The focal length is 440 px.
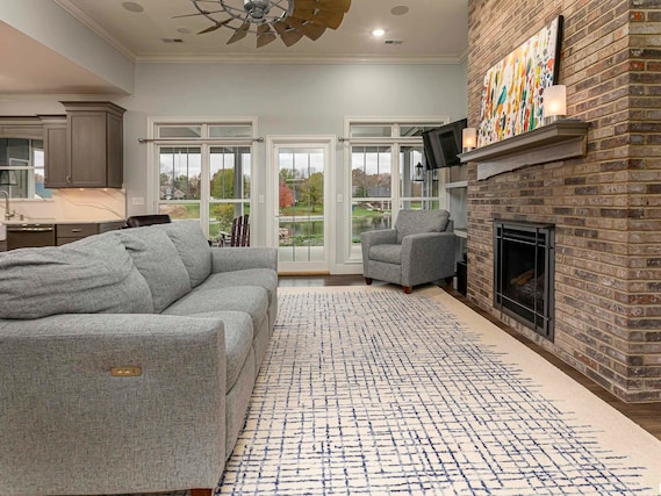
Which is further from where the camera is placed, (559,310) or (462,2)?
(462,2)

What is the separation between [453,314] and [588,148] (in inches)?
76.9

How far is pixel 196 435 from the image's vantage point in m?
1.41

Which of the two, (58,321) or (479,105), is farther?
(479,105)

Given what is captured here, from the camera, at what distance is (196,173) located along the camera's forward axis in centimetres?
661

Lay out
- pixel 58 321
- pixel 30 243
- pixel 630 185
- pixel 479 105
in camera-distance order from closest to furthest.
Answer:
1. pixel 58 321
2. pixel 630 185
3. pixel 479 105
4. pixel 30 243

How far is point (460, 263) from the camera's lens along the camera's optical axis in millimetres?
5355

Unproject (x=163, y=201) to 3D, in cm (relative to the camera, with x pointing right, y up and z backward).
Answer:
(-250, 69, -659)

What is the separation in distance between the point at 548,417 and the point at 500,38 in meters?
3.30

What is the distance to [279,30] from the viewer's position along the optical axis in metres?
3.55

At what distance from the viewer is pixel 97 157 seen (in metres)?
6.04

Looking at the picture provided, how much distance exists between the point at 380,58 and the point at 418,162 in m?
1.60

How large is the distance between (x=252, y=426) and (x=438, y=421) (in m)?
0.86

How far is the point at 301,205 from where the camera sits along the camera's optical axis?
6.66 meters

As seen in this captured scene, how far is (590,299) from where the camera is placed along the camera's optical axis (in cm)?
262

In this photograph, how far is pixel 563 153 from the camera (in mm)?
2832

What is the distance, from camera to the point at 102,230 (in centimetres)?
589

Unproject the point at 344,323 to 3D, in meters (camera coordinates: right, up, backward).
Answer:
(0.12, -0.64, -3.78)

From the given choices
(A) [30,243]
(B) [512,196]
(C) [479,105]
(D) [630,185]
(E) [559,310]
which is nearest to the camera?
(D) [630,185]

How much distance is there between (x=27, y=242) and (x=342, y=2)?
16.5ft

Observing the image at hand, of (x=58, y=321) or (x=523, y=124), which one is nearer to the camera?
(x=58, y=321)

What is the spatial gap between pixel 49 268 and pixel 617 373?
2.69 metres

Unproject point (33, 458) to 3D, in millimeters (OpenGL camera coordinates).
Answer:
(-933, -659, -1382)
